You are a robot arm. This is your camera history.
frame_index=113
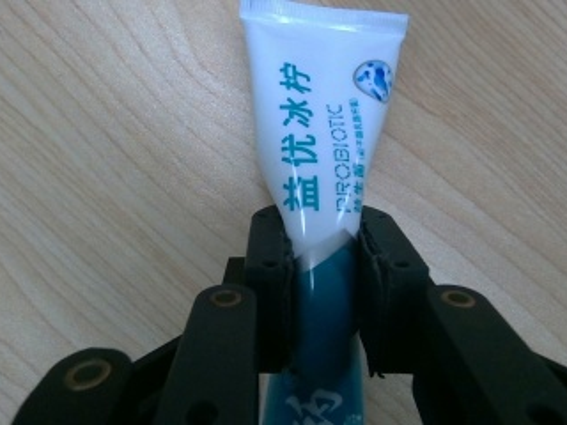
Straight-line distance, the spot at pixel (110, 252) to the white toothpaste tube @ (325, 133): 73 millimeters.
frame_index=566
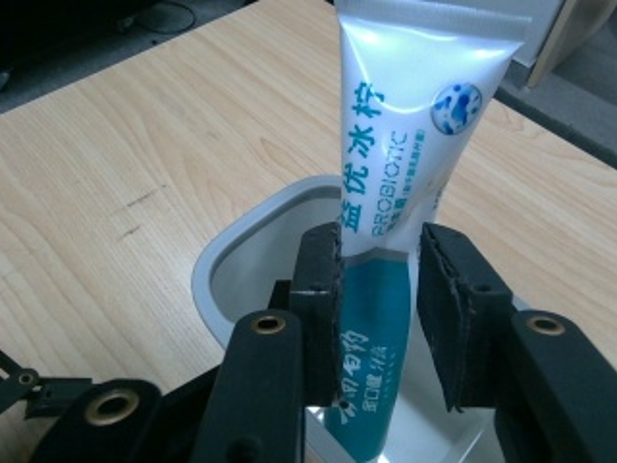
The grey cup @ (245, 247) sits 161 millimeters from the camera.
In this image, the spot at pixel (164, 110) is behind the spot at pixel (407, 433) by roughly 144 millimeters.
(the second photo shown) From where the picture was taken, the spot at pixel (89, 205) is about 301 millimeters away.
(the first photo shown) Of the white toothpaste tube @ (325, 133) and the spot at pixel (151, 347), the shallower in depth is the white toothpaste tube @ (325, 133).
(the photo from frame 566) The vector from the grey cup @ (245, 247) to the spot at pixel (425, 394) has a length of 124 millimeters.
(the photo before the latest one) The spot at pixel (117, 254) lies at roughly 113 millimeters from the camera.
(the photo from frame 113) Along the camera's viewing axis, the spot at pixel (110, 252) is 113 millimeters out.
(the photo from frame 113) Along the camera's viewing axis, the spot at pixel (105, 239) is 113 millimeters out.
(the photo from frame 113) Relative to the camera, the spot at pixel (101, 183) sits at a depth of 114 millimeters.
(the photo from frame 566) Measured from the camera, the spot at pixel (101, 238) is 286 millimeters away.
